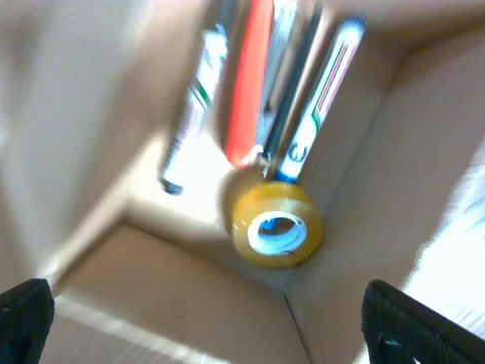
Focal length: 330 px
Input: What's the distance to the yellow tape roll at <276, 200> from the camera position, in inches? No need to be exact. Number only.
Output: 8
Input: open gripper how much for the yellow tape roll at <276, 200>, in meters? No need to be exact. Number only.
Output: 0.06
